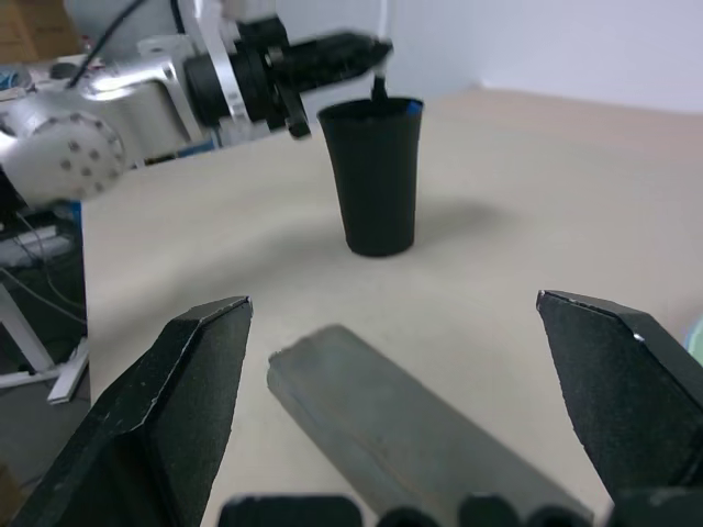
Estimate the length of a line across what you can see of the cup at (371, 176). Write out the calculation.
Real size ≈ 12.0 cm
Opposite edges: (371, 100), (371, 256)
Size in the image = 256 - 100 = 156 px
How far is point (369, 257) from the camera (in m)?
0.35
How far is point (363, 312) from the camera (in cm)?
29.1
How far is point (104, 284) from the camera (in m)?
0.36
